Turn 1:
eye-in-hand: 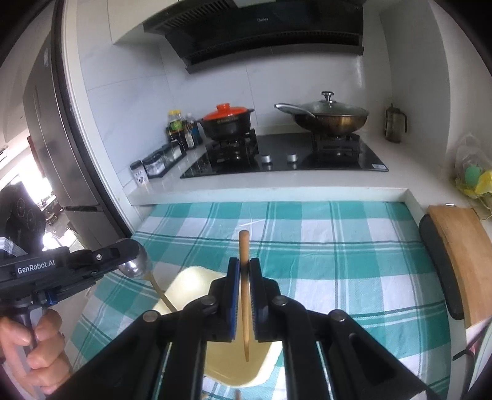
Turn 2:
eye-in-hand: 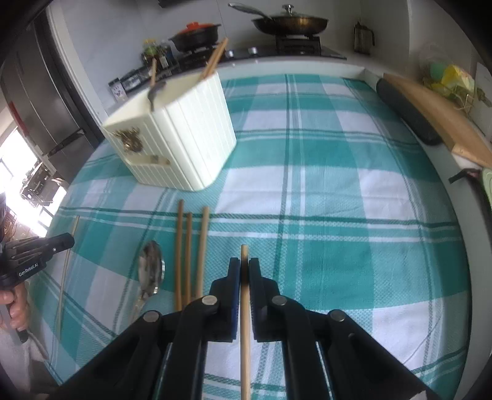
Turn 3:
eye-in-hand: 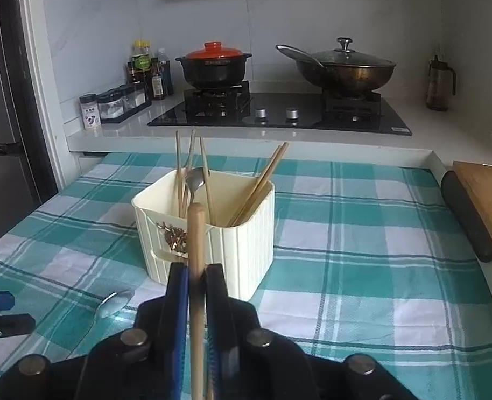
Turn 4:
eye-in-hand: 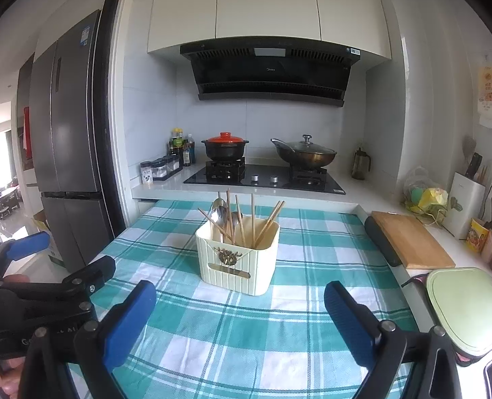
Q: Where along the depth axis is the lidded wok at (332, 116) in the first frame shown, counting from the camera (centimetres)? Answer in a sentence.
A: The depth is 49.9 centimeters.
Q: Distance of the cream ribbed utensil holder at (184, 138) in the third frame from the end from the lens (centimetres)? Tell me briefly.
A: Close to 18.4 centimeters.
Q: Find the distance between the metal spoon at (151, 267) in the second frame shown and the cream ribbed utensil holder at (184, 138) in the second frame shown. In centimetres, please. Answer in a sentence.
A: I get 14.2 centimeters.
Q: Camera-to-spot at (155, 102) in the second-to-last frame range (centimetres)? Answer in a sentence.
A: Its depth is about 121.4 centimeters.
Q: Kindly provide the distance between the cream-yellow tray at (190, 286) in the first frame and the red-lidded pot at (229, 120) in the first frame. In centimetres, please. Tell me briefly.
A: Somewhere around 61.9 centimeters.
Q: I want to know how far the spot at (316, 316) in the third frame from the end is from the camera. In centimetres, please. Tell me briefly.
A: 6.8 centimeters from the camera.
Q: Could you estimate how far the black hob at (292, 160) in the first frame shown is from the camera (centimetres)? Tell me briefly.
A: 60.0 centimeters.
